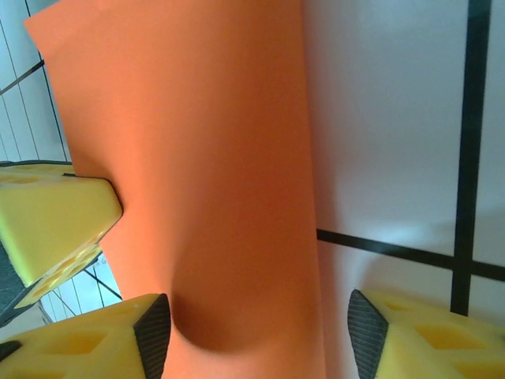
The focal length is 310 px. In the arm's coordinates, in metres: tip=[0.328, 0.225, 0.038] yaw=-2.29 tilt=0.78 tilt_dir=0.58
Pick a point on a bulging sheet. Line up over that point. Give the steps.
Bulging sheet: pixel (205, 158)
Where the gripper would land: (263, 304)
Gap right in the picture ~ -0.019 m
Gap up in the picture ~ 0.043 m
Picture right, in the arm's axes = (cos(yaw), sin(yaw)) = (cos(-2.29), sin(-2.29)) = (-0.659, -0.752)
Picture up, in the arm's axes = (-sin(yaw), cos(yaw)) = (0.752, -0.659)
Move = gap right * picture right + gap up * picture up = -0.019 * (-0.659, -0.752) + 0.043 * (0.752, -0.659) = (0.045, -0.014) m
Target = tip + move = (0.328, 0.225) + (0.045, -0.014) = (0.373, 0.211) m
Length of the move = sqrt(0.045**2 + (-0.014)**2) = 0.047 m
Lined up already (within 0.02 m)? 0.047 >= 0.02, so no
